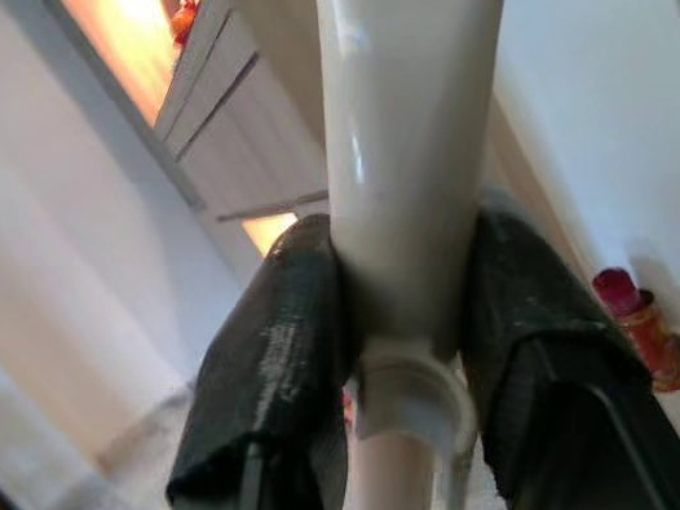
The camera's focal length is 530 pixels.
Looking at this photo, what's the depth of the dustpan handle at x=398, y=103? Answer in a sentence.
Looking through the camera, the dustpan handle at x=398, y=103 is about 0.064 m away.
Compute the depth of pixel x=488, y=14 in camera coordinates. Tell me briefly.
Measured from the camera, pixel x=488, y=14 is 0.063 m away.
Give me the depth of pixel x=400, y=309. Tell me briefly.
The photo places pixel x=400, y=309 at a depth of 0.074 m.
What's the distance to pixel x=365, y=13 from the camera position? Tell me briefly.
The distance from the camera to pixel x=365, y=13 is 0.062 m.
